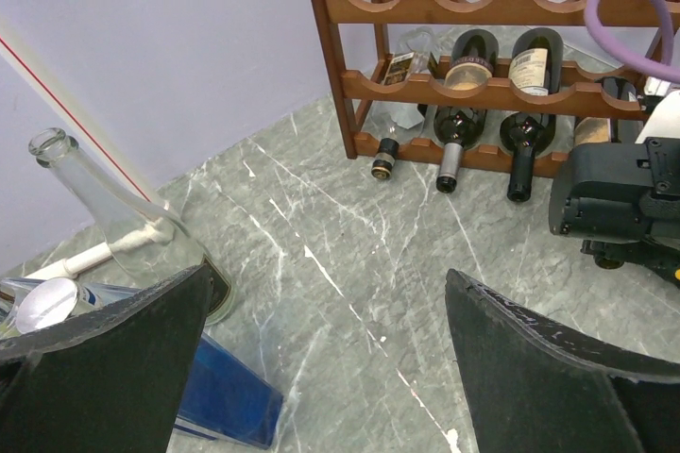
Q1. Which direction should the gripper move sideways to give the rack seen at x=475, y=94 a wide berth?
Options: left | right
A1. left

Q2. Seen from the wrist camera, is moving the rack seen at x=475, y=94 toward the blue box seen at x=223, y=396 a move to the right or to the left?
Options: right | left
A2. left

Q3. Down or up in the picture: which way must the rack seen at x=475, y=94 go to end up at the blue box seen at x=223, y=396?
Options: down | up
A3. down

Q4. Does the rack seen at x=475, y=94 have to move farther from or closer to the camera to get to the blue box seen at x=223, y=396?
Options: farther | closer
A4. closer

